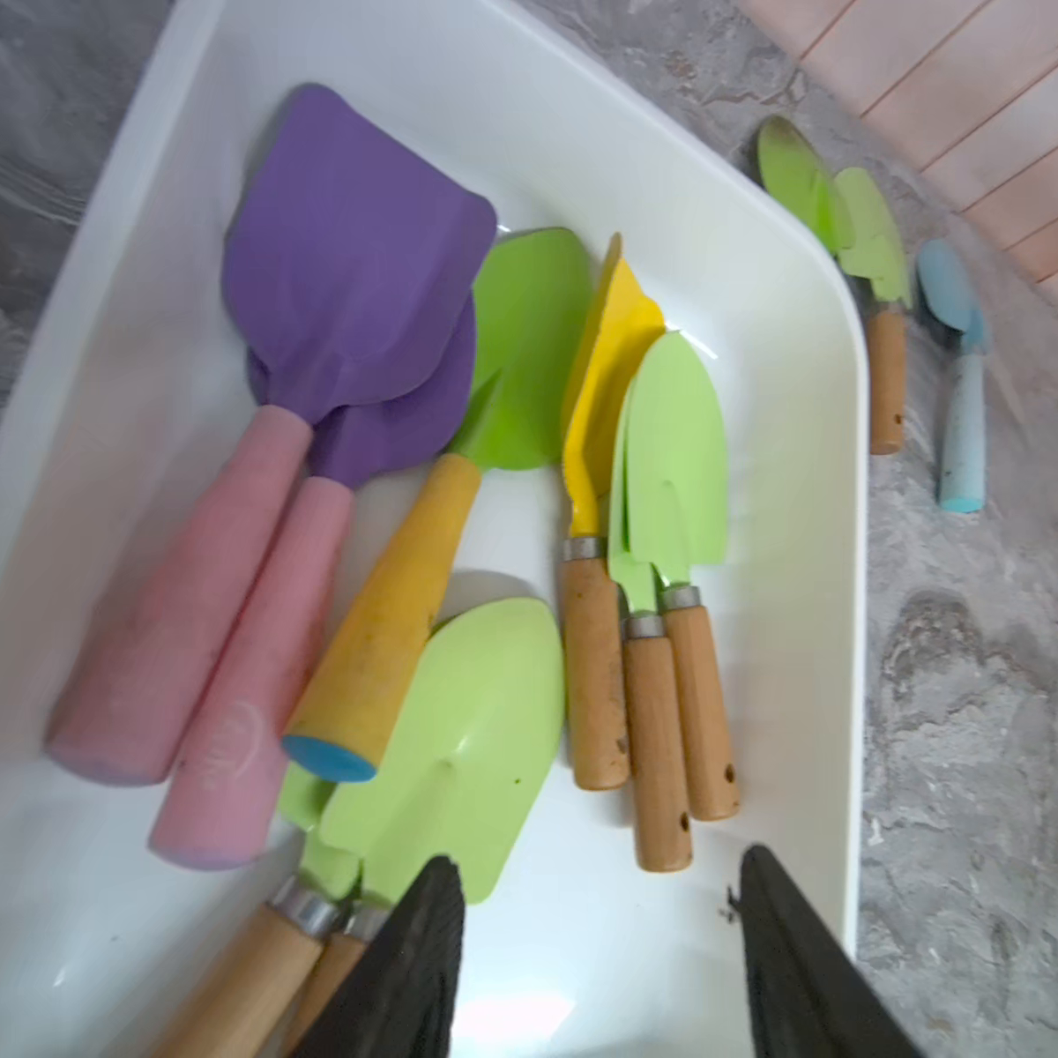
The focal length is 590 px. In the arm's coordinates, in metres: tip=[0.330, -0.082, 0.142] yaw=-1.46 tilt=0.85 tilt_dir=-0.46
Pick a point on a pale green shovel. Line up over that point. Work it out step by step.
Pale green shovel: pixel (449, 733)
Spot straight below the gripper: (421, 780)
Error right in the picture: about 0.007 m
Error up in the picture: about 0.012 m
Picture right, in the arm's axes = (cos(yaw), sin(yaw)) = (cos(-1.46), sin(-1.46)) = (0.111, -0.994)
Picture up, in the arm's axes = (-sin(yaw), cos(yaw)) = (0.994, 0.111)
Move = error right * picture right + error up * picture up = 0.007 * (0.111, -0.994) + 0.012 * (0.994, 0.111) = (0.013, -0.006) m
New position = tip + move = (0.330, -0.082) + (0.013, -0.006) = (0.343, -0.088) m
Length of the move = sqrt(0.013^2 + (-0.006)^2) = 0.014 m
Lined up to begin with (within 0.02 m)? 0.014 < 0.02, so yes
